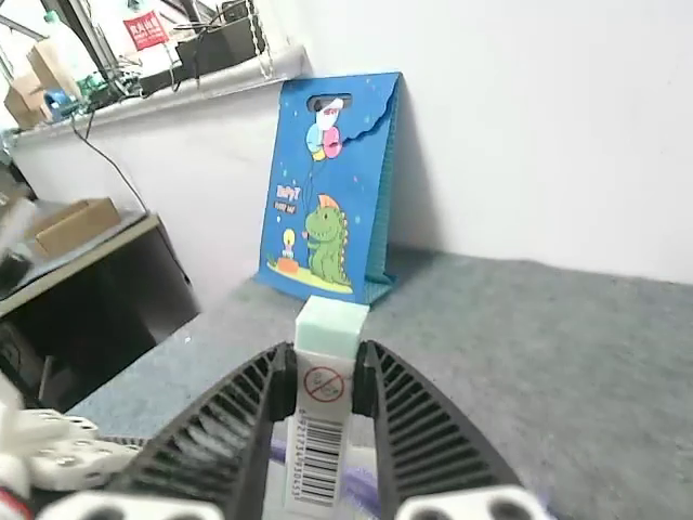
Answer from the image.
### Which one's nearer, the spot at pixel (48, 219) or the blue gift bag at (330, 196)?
blue gift bag at (330, 196)

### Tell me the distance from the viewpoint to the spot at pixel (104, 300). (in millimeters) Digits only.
1227

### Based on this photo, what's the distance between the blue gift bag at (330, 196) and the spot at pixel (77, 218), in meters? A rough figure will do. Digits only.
0.83

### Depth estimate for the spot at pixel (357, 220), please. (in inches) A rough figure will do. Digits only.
21

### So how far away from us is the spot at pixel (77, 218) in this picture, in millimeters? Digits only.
1125

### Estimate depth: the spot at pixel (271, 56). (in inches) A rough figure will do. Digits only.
23

